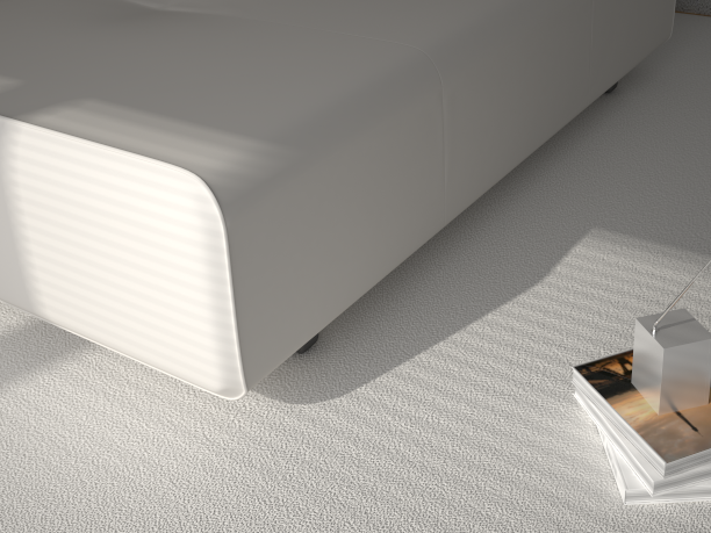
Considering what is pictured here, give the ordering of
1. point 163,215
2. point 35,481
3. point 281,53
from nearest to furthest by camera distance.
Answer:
point 163,215 < point 35,481 < point 281,53

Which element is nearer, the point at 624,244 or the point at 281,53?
the point at 281,53

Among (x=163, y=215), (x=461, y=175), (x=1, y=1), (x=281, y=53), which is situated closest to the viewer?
(x=163, y=215)

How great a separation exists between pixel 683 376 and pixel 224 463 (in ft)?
2.54

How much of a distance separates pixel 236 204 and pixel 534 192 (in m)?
1.17

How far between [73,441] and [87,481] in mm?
112

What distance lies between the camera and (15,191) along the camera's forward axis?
6.12 ft

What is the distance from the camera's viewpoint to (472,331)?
6.89 feet

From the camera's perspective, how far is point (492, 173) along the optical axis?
2367 millimetres

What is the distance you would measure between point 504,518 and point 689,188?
1.23 metres

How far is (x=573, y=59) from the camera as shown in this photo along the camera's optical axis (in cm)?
260

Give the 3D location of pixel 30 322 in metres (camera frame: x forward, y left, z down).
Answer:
(2.22, 0.69, 0.12)

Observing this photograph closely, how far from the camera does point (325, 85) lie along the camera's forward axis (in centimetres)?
190

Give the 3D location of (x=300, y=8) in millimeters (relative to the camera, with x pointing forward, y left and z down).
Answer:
(2335, 129, -597)

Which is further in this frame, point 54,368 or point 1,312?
point 1,312

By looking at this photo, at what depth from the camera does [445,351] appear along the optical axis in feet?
6.72

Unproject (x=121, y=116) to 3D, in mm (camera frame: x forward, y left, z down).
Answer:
(1815, 418, -266)

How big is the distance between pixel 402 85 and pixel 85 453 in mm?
885

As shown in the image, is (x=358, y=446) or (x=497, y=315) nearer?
(x=358, y=446)

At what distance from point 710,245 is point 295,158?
1.09 m

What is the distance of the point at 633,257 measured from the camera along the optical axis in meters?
2.31

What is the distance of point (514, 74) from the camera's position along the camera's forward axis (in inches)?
91.9

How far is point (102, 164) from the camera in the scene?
1.71 metres
